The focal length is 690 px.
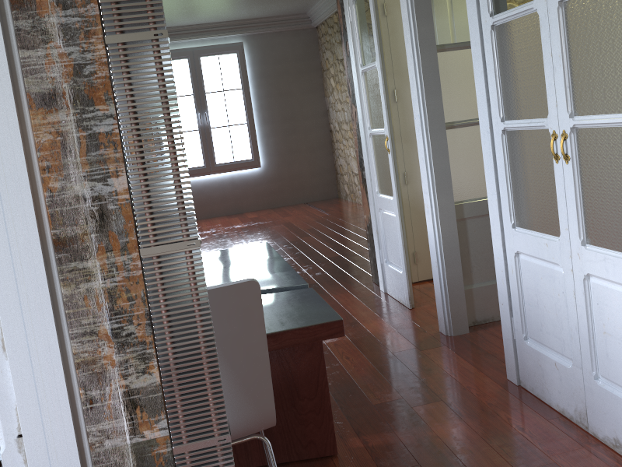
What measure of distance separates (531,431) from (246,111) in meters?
8.74

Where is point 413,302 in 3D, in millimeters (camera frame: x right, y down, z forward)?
(669, 448, 4523)

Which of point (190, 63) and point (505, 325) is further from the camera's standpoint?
point (190, 63)

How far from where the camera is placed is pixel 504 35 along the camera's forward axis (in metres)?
2.72

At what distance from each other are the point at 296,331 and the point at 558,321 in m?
1.14

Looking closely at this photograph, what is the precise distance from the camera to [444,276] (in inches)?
151

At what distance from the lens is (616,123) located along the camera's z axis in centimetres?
212

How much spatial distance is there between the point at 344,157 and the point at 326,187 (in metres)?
0.88

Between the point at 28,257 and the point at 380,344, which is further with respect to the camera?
the point at 380,344

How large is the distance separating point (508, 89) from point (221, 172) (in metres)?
8.38

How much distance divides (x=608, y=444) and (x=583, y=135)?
111cm

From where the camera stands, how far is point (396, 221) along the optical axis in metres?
4.52

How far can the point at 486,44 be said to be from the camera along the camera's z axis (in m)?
2.85

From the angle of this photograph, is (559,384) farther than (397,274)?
No

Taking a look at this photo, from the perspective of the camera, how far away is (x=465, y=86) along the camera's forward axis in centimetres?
383

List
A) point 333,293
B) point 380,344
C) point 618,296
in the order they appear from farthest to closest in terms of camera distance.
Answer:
point 333,293 > point 380,344 > point 618,296

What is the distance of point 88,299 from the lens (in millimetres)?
1324

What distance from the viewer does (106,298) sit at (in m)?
1.33

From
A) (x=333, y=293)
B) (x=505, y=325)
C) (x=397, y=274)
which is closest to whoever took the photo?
(x=505, y=325)

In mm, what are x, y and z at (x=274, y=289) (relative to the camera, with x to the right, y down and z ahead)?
(-143, 222, 2751)

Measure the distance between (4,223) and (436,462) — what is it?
72.8 inches

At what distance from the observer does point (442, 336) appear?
390 centimetres

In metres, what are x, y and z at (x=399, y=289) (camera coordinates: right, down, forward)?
(0.60, 0.38, 4.67)
